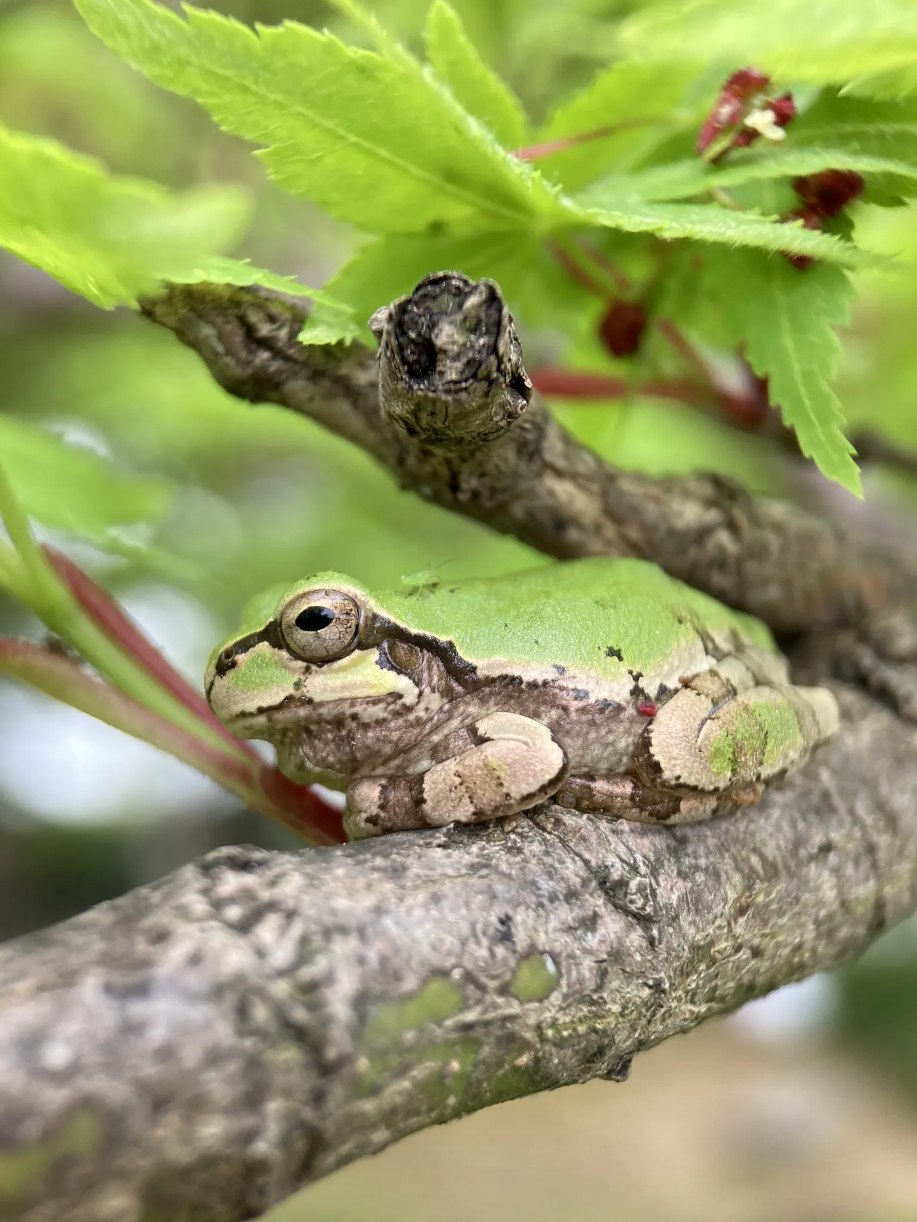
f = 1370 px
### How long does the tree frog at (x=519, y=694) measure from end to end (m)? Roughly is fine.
0.03

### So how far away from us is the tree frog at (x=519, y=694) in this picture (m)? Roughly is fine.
0.07

